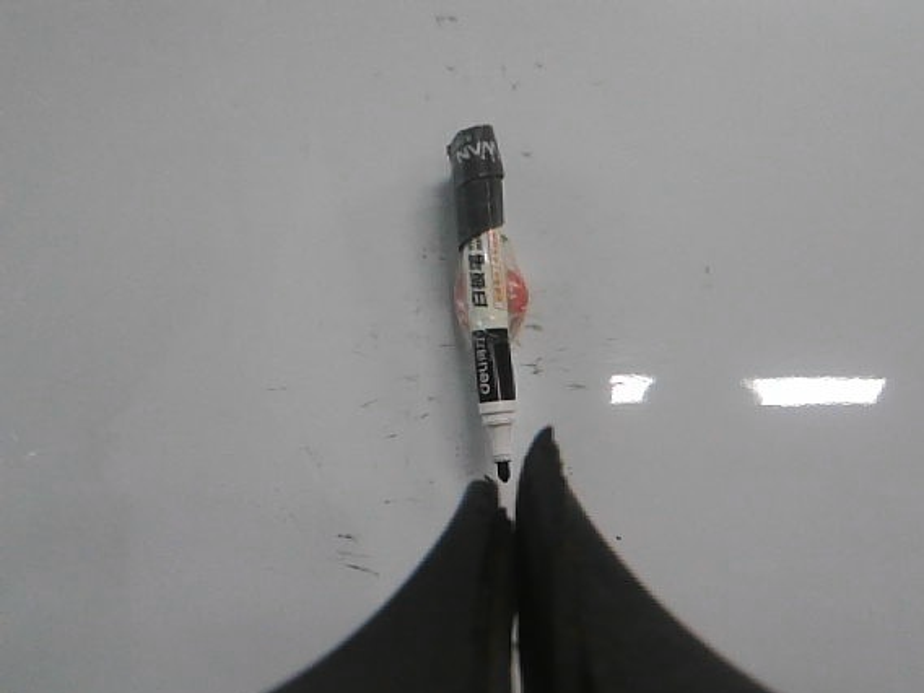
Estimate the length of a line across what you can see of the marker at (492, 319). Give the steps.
Actual size ≈ 13.6 cm
Opposite edges: (472, 128), (509, 474)
Apparent size = sqrt((509 - 472)^2 + (474 - 128)^2) = 348 px
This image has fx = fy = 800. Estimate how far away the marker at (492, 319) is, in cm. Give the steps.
Distance from the camera = focal length * actual size / apparent size = 800 * 13.6 / 348 = 31.3 cm
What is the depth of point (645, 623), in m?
0.08
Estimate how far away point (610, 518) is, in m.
0.33
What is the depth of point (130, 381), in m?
0.35
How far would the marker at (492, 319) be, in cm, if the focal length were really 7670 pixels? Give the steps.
Distance from the camera = focal length * actual size / apparent size = 7670 * 13.6 / 348 = 299.7 cm
